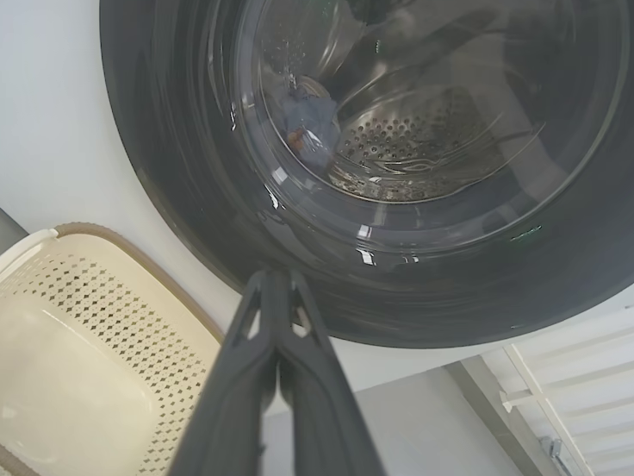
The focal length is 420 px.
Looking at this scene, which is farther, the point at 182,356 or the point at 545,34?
the point at 182,356

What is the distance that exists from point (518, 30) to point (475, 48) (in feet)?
0.104

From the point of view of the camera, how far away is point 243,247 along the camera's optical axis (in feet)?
1.253

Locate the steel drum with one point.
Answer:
[409,140]

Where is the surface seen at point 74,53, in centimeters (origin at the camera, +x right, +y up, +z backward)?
(-20.4, 15.5, -32.5)

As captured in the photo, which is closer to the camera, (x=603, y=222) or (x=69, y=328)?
(x=603, y=222)

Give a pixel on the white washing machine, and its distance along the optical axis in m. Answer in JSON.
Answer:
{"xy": [40, 93], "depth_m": 0.350}

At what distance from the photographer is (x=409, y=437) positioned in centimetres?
111.1

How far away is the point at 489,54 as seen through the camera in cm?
33.0

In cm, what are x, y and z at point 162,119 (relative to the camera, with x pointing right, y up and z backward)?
(-12.4, 9.5, -32.4)

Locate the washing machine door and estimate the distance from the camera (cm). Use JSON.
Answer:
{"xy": [435, 93], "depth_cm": 35.7}

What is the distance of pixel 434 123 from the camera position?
1.220ft

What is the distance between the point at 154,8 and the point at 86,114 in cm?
13.5

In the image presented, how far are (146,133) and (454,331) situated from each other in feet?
1.067

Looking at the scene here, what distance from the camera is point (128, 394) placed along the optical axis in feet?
1.616

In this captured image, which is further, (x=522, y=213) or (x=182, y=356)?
(x=182, y=356)

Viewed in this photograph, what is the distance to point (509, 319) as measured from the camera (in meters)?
0.391

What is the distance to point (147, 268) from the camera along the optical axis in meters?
0.443

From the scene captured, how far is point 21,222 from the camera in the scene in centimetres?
44.4

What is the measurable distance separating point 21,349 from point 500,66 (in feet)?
1.710
